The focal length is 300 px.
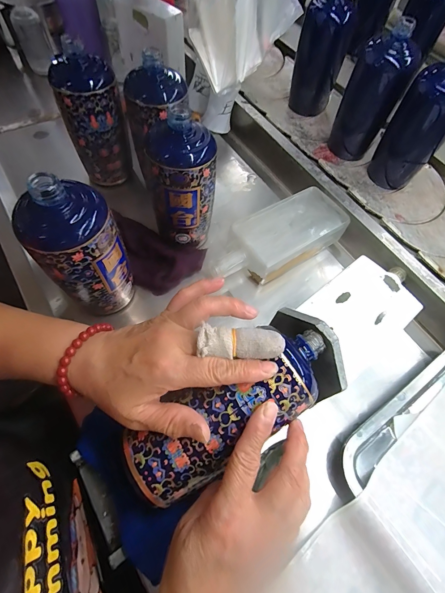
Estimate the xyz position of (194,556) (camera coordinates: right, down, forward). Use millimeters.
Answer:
(-17, 158, 186)

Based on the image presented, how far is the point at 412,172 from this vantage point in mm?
494

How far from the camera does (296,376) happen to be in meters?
0.236

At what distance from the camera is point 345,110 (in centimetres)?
49.9

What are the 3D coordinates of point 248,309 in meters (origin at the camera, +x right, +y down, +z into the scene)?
(0.022, 0.010, 0.248)

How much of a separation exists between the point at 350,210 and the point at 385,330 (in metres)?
0.201

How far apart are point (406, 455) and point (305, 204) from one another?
35.3cm

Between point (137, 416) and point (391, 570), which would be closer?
point (137, 416)

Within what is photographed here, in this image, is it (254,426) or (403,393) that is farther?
(403,393)

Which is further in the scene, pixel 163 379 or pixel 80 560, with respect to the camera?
pixel 80 560

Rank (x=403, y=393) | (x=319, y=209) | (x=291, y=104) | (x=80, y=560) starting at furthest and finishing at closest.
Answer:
(x=291, y=104) → (x=319, y=209) → (x=403, y=393) → (x=80, y=560)

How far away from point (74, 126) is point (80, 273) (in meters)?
0.246

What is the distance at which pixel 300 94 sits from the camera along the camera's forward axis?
584 millimetres

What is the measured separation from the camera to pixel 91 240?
27.0 cm

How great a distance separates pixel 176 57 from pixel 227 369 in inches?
21.38

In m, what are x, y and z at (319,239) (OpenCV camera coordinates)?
(0.143, -0.084, 0.439)

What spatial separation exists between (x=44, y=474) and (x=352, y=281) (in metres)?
0.388

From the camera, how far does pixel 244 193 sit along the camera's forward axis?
0.528 m

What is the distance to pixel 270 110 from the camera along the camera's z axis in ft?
1.952

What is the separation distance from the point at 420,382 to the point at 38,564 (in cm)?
40.2

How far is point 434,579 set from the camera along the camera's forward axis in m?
0.277

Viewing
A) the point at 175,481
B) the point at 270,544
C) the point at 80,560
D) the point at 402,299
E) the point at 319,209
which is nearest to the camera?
the point at 270,544

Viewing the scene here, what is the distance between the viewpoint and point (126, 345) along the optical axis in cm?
23.7
